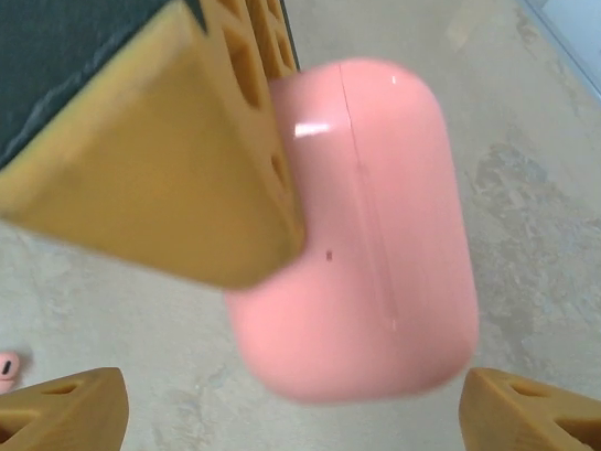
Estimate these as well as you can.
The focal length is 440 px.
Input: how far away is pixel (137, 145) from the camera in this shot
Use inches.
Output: 1.9 in
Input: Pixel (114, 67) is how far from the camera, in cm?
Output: 4.5 cm
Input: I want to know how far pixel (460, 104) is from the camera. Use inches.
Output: 16.2 in
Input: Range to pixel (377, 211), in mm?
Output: 67 mm
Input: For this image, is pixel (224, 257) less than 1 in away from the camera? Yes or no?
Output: No
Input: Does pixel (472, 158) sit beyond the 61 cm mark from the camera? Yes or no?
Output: No
